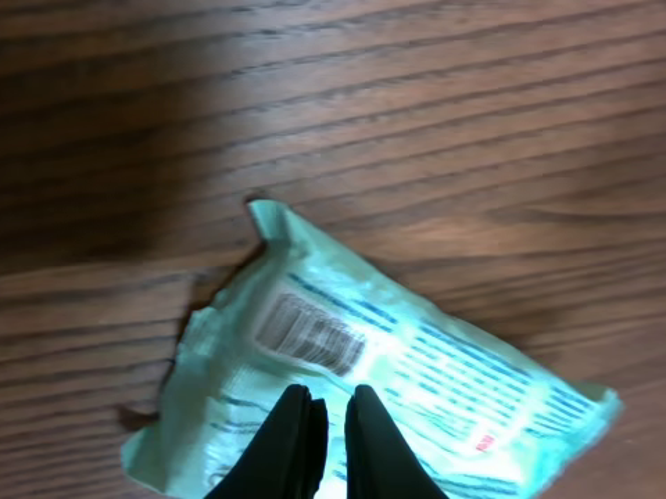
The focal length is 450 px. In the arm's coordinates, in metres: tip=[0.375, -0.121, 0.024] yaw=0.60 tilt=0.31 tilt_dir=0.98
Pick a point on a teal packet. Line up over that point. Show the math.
Teal packet: at (312, 323)
Spot straight below the gripper: (305, 381)
Error right in the picture: about 0.002 m
Error up in the picture: about 0.015 m
Picture right, in the arm's axes = (cos(yaw), sin(yaw)) = (cos(0.60), sin(0.60)) = (0.825, 0.565)
Picture up, in the arm's axes = (-sin(yaw), cos(yaw)) = (-0.565, 0.825)
Move = error right * picture right + error up * picture up = 0.002 * (0.825, 0.565) + 0.015 * (-0.565, 0.825) = (-0.007, 0.014) m
Goal = tip + move = (0.375, -0.121) + (-0.007, 0.014) = (0.368, -0.107) m
Length of the move = sqrt((-0.007)^2 + 0.014^2) = 0.016 m
Lined up before moving (within 0.02 m)? 0.016 < 0.02, so yes
